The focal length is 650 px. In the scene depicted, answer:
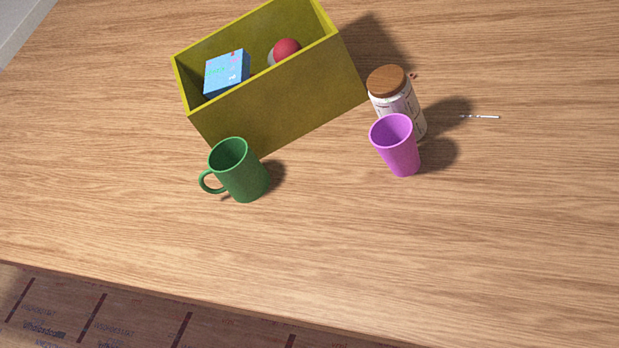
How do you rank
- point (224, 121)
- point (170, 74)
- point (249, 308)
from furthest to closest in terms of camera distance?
point (170, 74) → point (224, 121) → point (249, 308)

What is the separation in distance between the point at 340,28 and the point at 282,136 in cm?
31.9

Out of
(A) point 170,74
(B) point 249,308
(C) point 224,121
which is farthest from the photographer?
(A) point 170,74

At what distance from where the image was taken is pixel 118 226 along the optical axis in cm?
129.2

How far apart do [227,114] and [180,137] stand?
0.869 feet

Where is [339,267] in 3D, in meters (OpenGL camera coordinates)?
(0.047, -0.147, -1.031)

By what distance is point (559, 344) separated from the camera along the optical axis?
830mm

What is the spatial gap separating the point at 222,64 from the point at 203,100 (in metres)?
0.121

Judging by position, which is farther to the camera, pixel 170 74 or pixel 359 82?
pixel 170 74

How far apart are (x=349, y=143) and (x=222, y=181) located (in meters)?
0.239

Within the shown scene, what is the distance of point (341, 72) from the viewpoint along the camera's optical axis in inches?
46.23

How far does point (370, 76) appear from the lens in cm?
106.8

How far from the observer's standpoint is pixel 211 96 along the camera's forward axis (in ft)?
4.076

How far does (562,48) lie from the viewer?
3.703 feet

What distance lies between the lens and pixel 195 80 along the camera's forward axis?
4.329 ft

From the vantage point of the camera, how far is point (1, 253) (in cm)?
138.6

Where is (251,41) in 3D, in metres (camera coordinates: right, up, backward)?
(-0.116, 0.264, -1.299)

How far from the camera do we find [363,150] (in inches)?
45.79

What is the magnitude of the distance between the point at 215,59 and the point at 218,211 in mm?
293

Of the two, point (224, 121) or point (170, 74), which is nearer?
point (224, 121)

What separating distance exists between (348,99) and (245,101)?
0.198 meters

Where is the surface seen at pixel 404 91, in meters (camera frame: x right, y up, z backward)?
(0.151, 0.132, -1.043)
